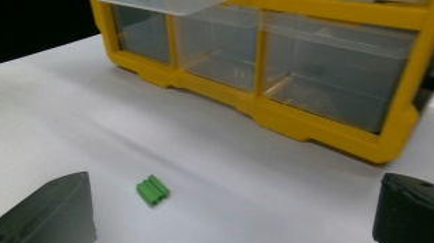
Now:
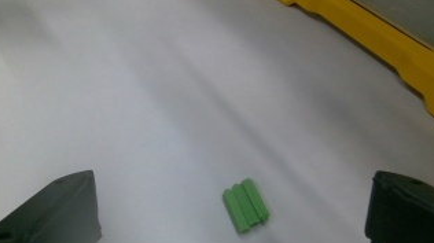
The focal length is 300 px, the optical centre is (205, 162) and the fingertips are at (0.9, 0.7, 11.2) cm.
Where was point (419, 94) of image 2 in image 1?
[249, 116]
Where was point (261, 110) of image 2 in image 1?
[156, 141]
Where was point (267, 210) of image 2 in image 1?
[168, 189]
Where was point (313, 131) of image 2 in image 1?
[193, 146]
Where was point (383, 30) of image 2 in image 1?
[220, 87]
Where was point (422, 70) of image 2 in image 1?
[244, 102]
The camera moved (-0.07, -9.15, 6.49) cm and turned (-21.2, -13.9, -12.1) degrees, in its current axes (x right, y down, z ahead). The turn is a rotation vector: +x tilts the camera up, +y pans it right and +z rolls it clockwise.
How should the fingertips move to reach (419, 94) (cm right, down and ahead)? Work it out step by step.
In image 1: (249, 116)
Lens distortion: small
Without the rotation = (249, 116) rotated by (21.2, 13.9, 12.1) degrees = (365, 3)
Parallax in y = 3 - 94 = -91 px
Pixels from centre = 3 - 162 = -159 px
Depth = (focal length * move down - pixels from centre * move ahead) / parallax = (300 * (-9.15) - (-159) * 6.49) / (-91) = (-2745 - (-1031.91)) / (-91) = -1713.09 / (-91) = 18.8 cm
Right of the camera ≈ 13.6 cm
Down from the camera ≈ -4.4 cm
Offset = (right, down, depth) - fingertips = (13.6, -4.4, 18.8) - (0.9, 0.7, 11.2) = (12.7, -5.1, 7.6) cm
Is that point where the fingertips would close? no
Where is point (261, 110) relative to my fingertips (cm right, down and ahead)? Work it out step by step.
In image 1: (156, 141)
Lens distortion: small
Without the rotation = (156, 141) rotated by (21.2, 13.9, 12.1) degrees = (247, 19)
Parallax in y = 19 - 110 = -91 px
Pixels from centre = 19 - 162 = -143 px
Depth = (focal length * move down - pixels from centre * move ahead) / parallax = (300 * (-9.15) - (-143) * 6.49) / (-91) = (-2745 - (-928.07)) / (-91) = -1816.93 / (-91) = 20.0 cm
Right of the camera = (x - centre x) * depth / focal length = (261 - 205) * 20.0 / 300 = 3.7 cm
Down from the camera = (y - centre y) * depth / focal length = (110 - 162) * 20.0 / 300 = -3.5 cm
Offset = (right, down, depth) - fingertips = (3.7, -3.5, 20.0) - (0.9, 0.7, 11.2) = (2.8, -4.2, 8.8) cm
Is that point where the fingertips would close? no
